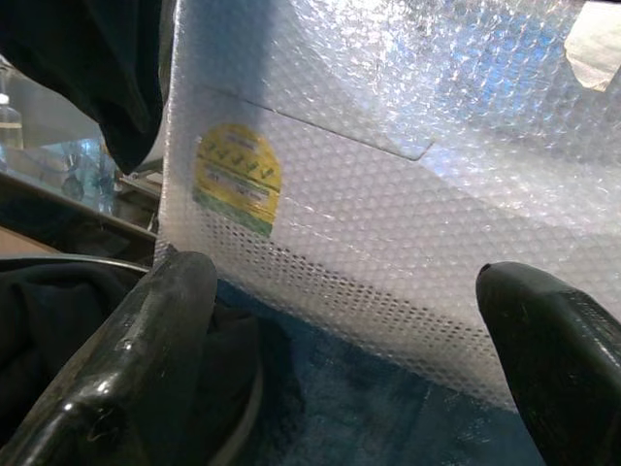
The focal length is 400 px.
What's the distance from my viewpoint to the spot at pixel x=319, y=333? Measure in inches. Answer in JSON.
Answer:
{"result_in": 14.3}
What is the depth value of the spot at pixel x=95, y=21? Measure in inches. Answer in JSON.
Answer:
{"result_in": 7.2}
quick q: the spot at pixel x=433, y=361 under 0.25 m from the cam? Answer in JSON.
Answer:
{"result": false}
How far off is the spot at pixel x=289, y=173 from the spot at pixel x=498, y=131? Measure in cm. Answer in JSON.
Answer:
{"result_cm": 14.9}
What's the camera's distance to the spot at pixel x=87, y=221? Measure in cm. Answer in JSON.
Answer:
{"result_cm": 57.8}
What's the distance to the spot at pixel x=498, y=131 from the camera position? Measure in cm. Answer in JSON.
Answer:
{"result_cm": 25.0}
